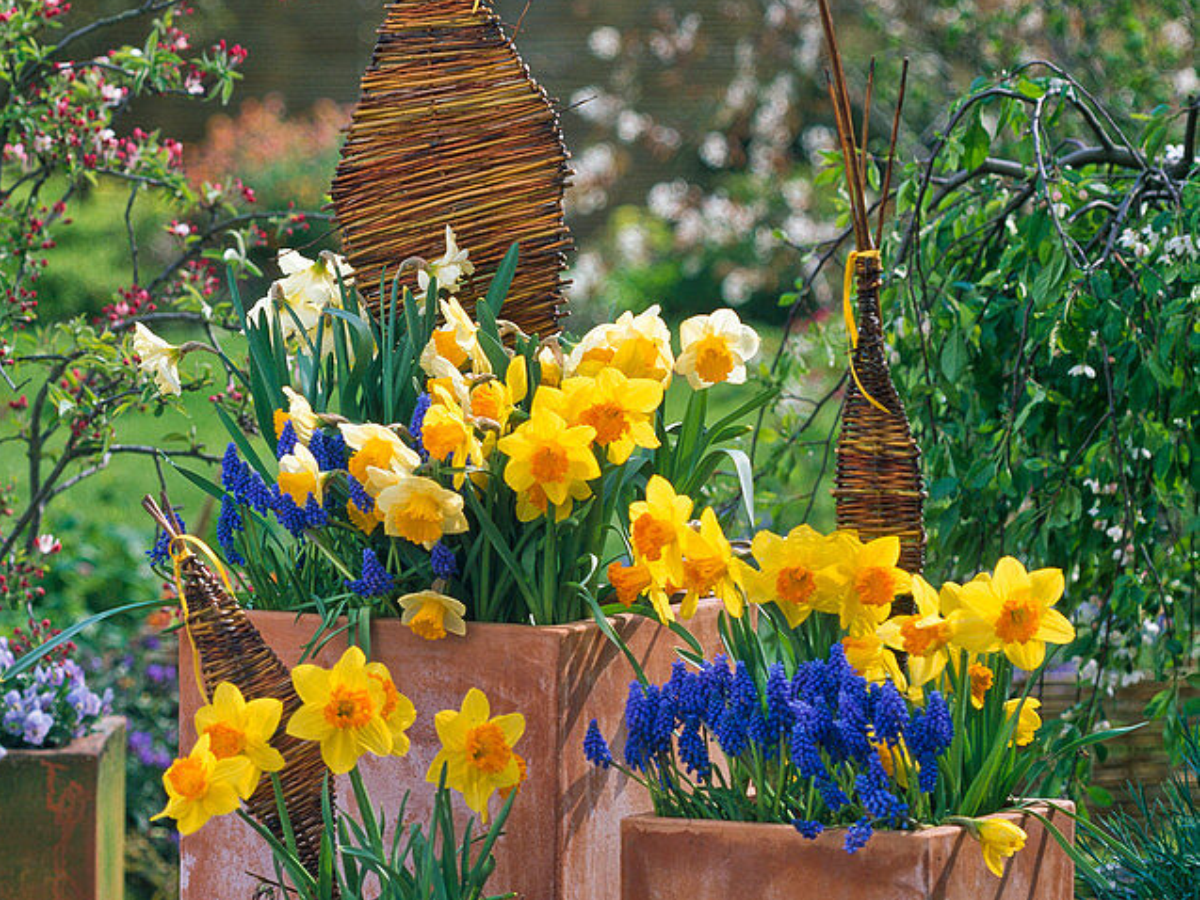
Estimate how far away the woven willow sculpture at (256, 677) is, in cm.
577.7
